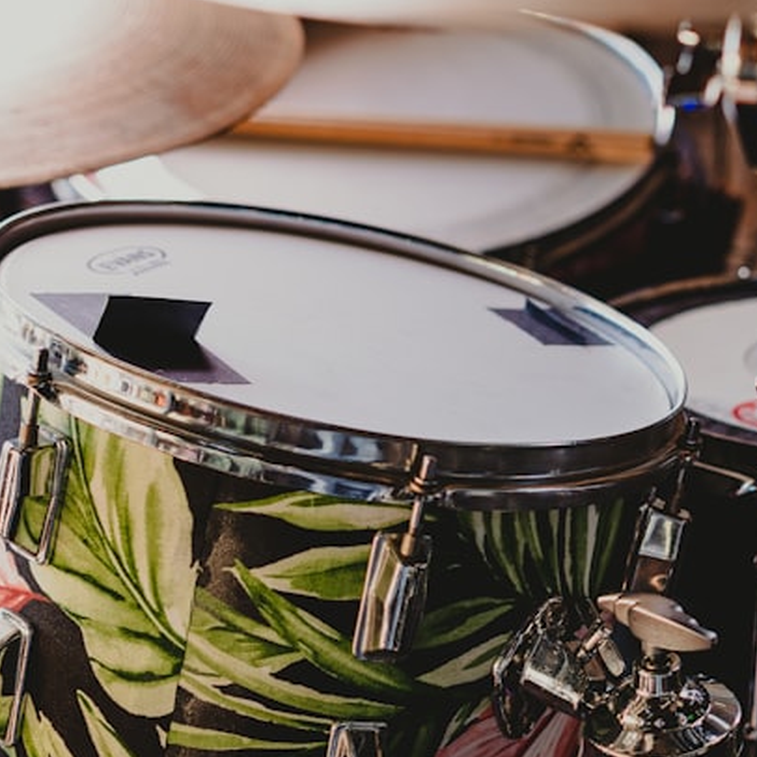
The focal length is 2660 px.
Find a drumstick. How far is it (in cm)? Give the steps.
Position in the image: (457, 138)
Endpoints: (233, 127), (651, 146)
Apparent size = √((651 - 233)² + (146 - 127)²) = 418 px
True size ≈ 26.0 cm
Distance = focal length × true size / apparent size = 2660 × 26.0 / 418 = 165.5 cm
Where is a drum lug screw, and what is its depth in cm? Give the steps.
Position in the image: (27, 472)
Endpoints: (25, 554), (41, 351)
Apparent size = √((41 - 25)² + (554 - 351)²) = 204 px
True size ≈ 8.5 cm
Distance = focal length × true size / apparent size = 2660 × 8.5 / 204 = 110.8 cm
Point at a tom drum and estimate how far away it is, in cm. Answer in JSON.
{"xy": [273, 565], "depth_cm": 108.7}
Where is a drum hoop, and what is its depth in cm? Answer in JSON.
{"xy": [293, 435], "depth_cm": 105.7}
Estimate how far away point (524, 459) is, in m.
1.074
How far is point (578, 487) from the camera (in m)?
1.085
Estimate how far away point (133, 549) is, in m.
1.100
